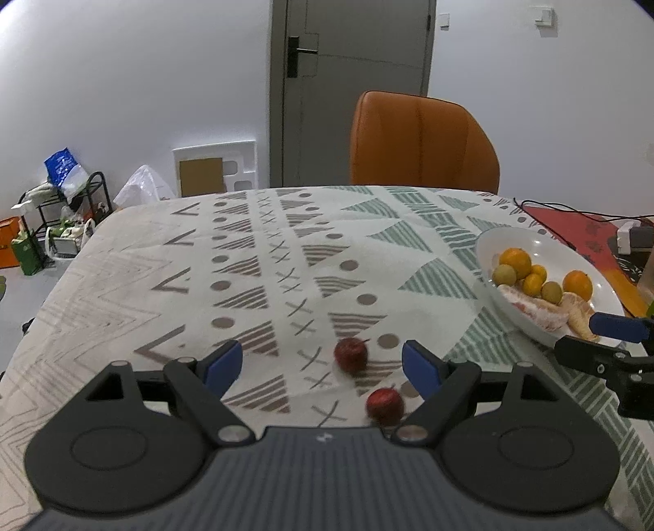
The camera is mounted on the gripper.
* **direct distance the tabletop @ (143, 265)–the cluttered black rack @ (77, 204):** 1588 mm
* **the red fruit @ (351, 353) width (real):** 23 mm
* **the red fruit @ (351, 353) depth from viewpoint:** 202 mm
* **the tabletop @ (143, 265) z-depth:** 291 mm
